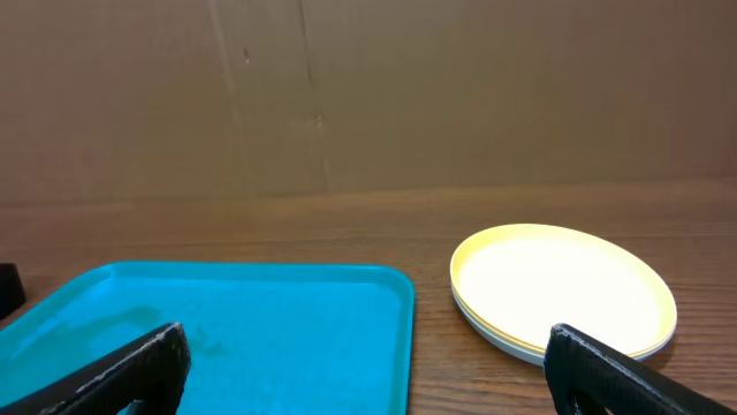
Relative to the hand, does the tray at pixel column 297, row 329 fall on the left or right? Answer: left
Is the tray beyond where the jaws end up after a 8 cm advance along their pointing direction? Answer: yes
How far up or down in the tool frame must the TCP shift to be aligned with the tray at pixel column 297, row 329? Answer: 18.2 cm down
